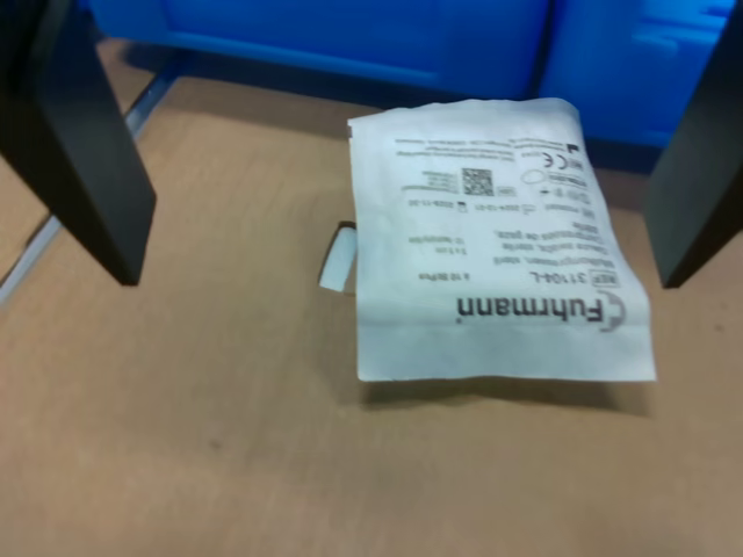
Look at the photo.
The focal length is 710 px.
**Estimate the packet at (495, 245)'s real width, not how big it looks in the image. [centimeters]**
6.7 centimeters

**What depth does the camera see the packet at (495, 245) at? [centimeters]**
17.8 centimeters

